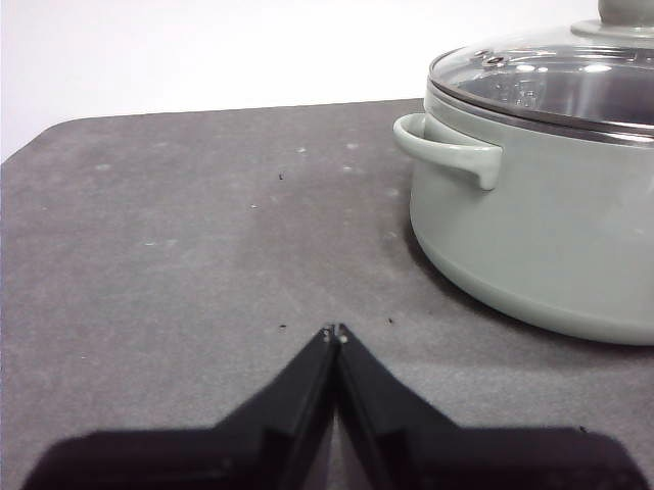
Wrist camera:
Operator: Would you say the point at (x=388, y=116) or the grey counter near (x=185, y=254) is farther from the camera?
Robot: the point at (x=388, y=116)
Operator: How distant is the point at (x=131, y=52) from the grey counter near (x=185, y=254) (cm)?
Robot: 46.2 cm
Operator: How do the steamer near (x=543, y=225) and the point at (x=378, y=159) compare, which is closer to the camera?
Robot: the steamer near (x=543, y=225)
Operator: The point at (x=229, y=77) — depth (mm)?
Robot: 727 mm
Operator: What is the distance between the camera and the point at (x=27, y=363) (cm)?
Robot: 28.3 cm
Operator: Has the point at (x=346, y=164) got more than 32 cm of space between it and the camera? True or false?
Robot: true
